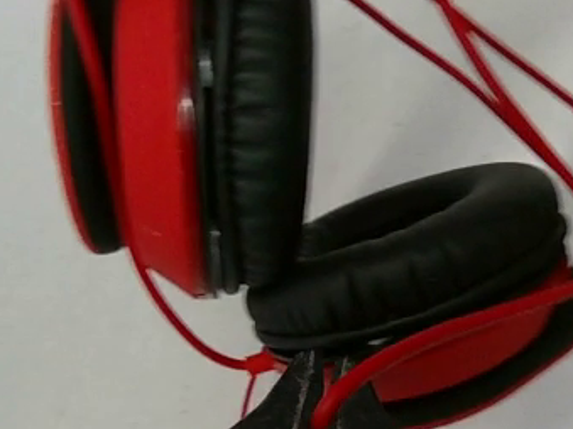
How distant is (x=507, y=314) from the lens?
0.471ft

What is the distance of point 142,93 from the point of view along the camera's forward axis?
144 mm

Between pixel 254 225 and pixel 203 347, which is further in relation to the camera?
pixel 203 347

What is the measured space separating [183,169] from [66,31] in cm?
4.1

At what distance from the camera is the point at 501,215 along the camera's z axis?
0.150 metres

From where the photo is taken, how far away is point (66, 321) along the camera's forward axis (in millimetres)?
419

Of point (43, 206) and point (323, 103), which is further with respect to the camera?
point (43, 206)

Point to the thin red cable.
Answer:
(480, 65)

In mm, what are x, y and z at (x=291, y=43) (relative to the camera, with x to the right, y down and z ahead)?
(1, -34, 139)

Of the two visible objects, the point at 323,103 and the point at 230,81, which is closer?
the point at 230,81

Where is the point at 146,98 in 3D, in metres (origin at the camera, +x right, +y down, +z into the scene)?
(-0.028, -0.023, 0.143)

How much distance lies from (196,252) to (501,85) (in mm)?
207

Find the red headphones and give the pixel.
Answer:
[166, 103]

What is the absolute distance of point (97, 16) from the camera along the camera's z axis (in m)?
0.154

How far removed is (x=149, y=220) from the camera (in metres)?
0.150

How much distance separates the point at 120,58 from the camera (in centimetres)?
14.8

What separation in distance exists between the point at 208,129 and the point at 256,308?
4.2cm

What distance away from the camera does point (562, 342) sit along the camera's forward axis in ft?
0.531

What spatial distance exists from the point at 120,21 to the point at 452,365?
10.7 centimetres
